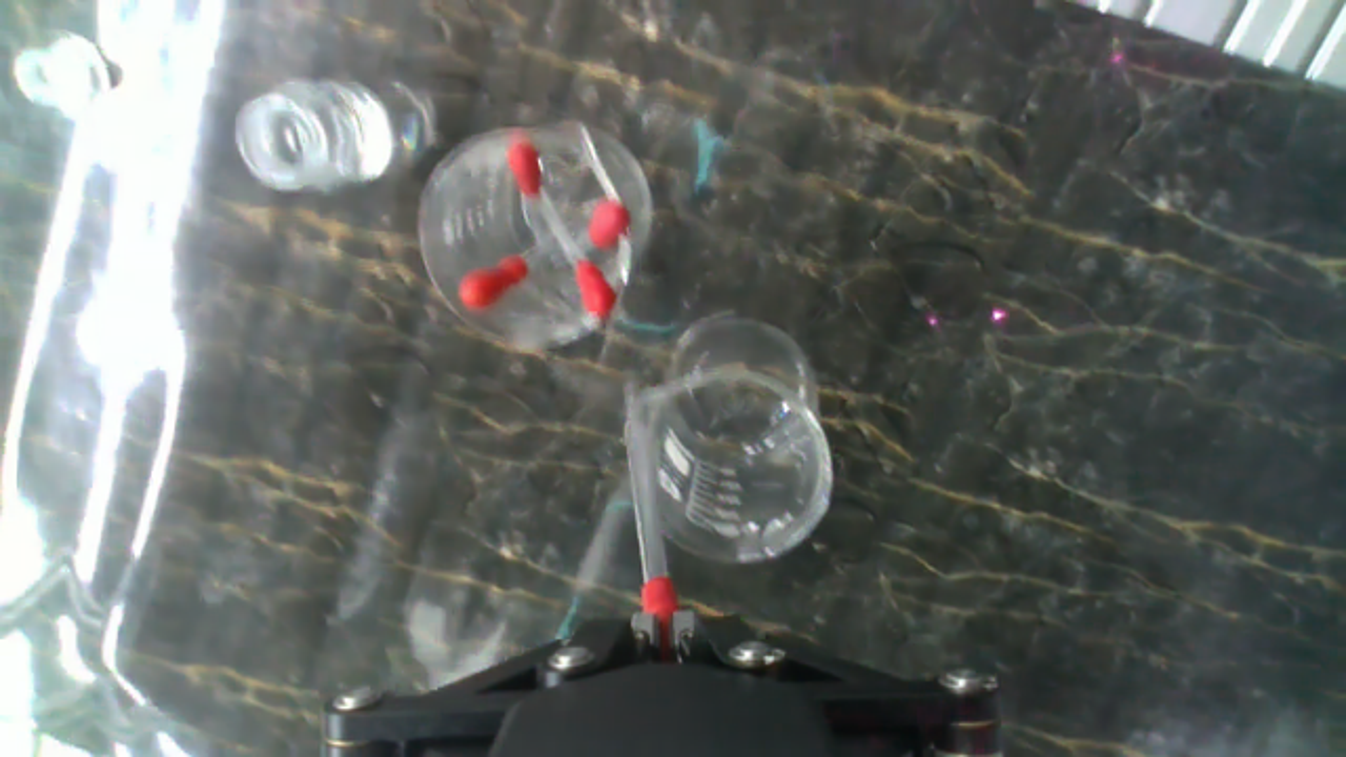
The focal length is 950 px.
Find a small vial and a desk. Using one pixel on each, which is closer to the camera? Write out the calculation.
Small vial: pixel (301, 133), depth ≈ 41.3 cm
Desk: pixel (1094, 316), depth ≈ 46.9 cm
Compare the depths: 41.3 < 46.9
Answer: small vial
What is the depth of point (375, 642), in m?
0.569
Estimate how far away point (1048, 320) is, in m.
0.472
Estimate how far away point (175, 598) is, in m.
0.573
